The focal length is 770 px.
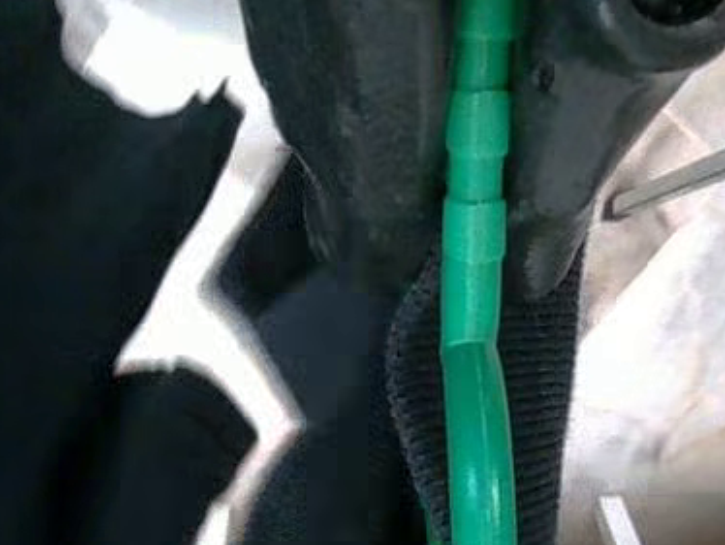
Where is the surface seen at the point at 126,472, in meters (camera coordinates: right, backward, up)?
(-0.093, -0.309, -0.080)

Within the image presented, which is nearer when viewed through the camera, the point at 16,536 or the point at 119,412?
the point at 16,536

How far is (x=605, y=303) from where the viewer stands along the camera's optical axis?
3.035 ft

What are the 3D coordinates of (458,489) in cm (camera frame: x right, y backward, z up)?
(0.9, -7.1, -2.1)

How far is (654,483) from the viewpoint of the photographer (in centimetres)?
105.1

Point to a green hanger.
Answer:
[473,443]

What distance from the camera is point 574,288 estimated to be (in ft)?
0.287

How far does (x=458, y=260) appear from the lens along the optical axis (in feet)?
0.228

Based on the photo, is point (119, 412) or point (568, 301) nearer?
point (568, 301)

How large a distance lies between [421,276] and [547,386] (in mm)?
21

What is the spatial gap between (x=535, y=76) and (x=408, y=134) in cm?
1.1

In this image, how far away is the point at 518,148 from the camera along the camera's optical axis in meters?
0.065

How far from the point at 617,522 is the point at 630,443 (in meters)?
0.114

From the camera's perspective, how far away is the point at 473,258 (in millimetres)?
69

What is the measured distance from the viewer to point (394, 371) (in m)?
0.079

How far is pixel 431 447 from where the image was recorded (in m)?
0.078

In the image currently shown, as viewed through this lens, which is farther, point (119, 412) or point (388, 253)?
point (119, 412)

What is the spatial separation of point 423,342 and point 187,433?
28.0 centimetres
